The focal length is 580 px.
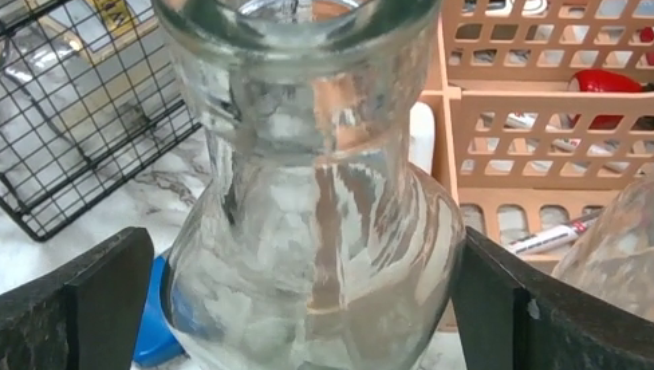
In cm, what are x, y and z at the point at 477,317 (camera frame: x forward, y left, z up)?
(12.4, -3.2, -2.8)

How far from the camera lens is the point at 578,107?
0.27 m

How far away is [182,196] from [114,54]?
0.297 feet

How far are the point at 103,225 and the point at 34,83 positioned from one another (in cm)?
9.5

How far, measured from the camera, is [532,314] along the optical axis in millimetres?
95

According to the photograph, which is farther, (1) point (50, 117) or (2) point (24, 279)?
(2) point (24, 279)

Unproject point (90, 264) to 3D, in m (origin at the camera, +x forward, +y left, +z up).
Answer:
(0.114, 0.047, -0.016)

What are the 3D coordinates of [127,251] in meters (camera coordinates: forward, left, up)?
(0.130, 0.045, -0.015)

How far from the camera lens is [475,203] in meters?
0.33

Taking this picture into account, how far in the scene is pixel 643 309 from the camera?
10.7 centimetres

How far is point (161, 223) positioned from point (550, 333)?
272 mm

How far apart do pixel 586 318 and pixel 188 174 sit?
285 millimetres

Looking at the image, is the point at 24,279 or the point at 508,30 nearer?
the point at 24,279

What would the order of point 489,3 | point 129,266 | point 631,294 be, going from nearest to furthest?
point 631,294
point 129,266
point 489,3

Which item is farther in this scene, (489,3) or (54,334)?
(489,3)

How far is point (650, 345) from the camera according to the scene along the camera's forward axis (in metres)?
0.08

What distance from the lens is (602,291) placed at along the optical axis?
116 mm

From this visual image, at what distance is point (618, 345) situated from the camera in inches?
2.96

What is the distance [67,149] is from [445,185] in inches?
8.00

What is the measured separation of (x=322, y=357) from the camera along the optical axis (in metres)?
0.11

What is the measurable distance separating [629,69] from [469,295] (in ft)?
0.96

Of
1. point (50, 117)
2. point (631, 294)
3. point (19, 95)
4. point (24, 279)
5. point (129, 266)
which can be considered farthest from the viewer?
point (24, 279)

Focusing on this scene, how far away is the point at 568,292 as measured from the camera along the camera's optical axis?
100 mm
